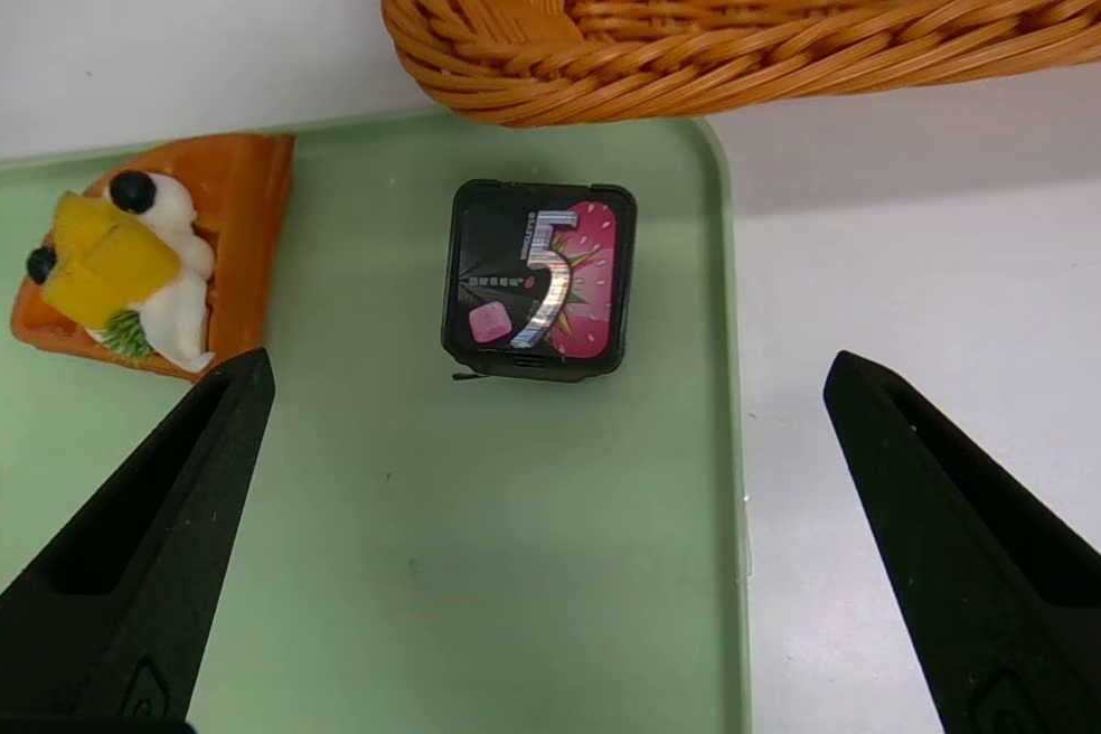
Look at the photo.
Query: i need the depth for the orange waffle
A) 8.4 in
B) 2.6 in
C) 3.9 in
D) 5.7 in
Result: A
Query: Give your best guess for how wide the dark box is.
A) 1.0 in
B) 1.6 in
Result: B
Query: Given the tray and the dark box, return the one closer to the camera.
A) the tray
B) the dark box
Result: B
